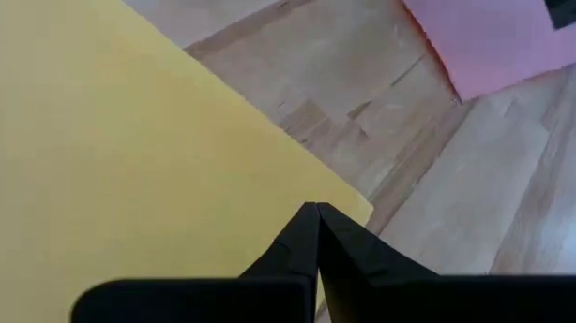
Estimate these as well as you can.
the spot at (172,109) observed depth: 15.4cm
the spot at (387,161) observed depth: 18.8cm
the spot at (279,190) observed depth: 15.8cm
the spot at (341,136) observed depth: 18.3cm
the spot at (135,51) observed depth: 15.9cm
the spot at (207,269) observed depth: 13.4cm
